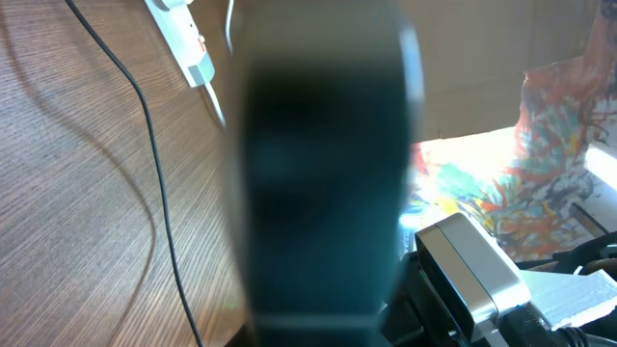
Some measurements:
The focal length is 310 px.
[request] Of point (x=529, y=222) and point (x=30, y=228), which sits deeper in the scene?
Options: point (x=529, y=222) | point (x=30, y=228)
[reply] point (x=529, y=222)
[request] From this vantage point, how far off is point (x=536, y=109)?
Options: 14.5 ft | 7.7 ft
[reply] 7.7 ft
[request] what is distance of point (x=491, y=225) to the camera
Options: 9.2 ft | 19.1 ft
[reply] 9.2 ft
